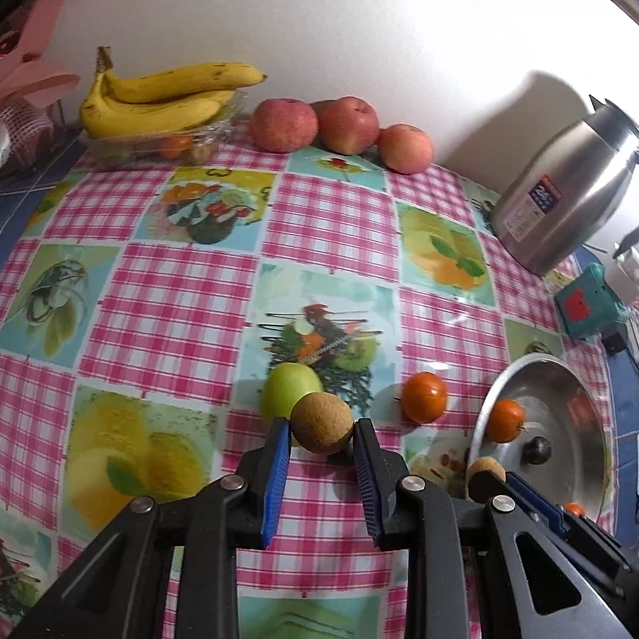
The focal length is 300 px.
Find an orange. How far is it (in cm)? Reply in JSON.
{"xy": [423, 395], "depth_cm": 19.1}
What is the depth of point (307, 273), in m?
0.24
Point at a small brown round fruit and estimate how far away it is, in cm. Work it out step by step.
Position in the image: (322, 422)
Edges: (290, 419), (352, 426)
Span in pixels = √((352 − 290)² + (426 − 419)²) = 62 px
True span ≈ 2.5 cm
Depth = focal length × true span / span in pixels = 300 × 2.5 / 62 = 12.1 cm
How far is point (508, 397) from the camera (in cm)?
23.3
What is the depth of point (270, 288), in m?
0.23
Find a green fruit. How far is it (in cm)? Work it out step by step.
Position in the image: (289, 380)
Edges: (259, 411), (311, 368)
Span in pixels = √((311 − 259)² + (411 − 368)²) = 67 px
True span ≈ 3.9 cm
Depth = focal length × true span / span in pixels = 300 × 3.9 / 67 = 17.5 cm
